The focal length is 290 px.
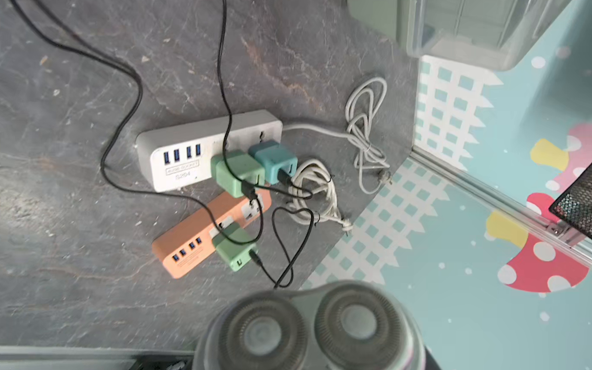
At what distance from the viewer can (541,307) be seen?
25.51 inches

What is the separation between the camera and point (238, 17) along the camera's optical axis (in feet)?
0.957

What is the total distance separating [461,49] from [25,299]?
1.609ft

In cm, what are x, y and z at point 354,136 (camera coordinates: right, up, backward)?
(11.1, 8.3, -53.2)

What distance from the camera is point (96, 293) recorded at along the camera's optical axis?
1.089ft

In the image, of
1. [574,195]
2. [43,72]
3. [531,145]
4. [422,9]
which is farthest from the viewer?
[531,145]

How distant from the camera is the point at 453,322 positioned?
0.686m

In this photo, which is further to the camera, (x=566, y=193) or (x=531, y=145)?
(x=531, y=145)

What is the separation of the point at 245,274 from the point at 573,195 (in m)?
0.535

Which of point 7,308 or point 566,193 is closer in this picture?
point 7,308

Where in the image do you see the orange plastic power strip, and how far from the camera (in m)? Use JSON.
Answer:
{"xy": [185, 254], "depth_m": 0.359}

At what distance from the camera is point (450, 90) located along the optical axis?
665 millimetres

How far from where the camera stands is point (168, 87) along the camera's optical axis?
0.278 metres

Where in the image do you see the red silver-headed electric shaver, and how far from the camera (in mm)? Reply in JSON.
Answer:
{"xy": [311, 347], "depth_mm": 60}

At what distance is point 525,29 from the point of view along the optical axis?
24.8cm

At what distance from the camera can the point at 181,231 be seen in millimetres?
360

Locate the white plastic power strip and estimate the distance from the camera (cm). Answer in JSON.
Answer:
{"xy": [177, 161], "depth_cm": 28.6}

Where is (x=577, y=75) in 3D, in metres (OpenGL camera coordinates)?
(0.459, 0.166, -0.456)

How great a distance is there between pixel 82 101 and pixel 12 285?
17.2 centimetres

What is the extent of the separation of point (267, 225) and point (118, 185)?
259 mm
